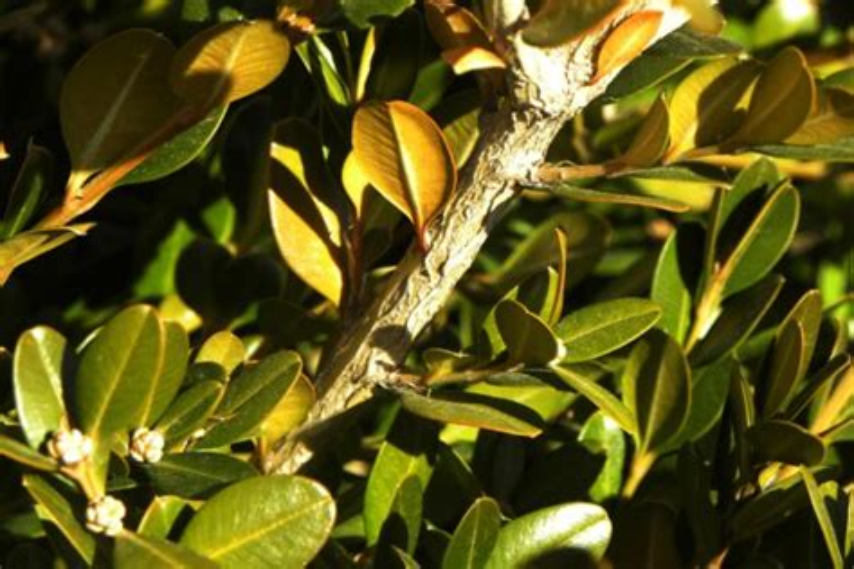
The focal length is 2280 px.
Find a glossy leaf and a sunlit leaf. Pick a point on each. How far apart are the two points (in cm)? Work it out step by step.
Glossy leaf: pixel (305, 209), depth ≈ 26.1 cm
Sunlit leaf: pixel (404, 159), depth ≈ 24.0 cm
Gap in the image plane ≈ 1.2 cm
Depth gap = 26.1 - 24.0 = 2.1 cm
Total distance = √(gap in the image plane² + depth gap²) = √(1.2² + 2.1²) = 2.4 cm
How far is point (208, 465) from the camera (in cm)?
23.3
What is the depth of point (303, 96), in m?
0.30
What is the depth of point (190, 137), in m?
0.24
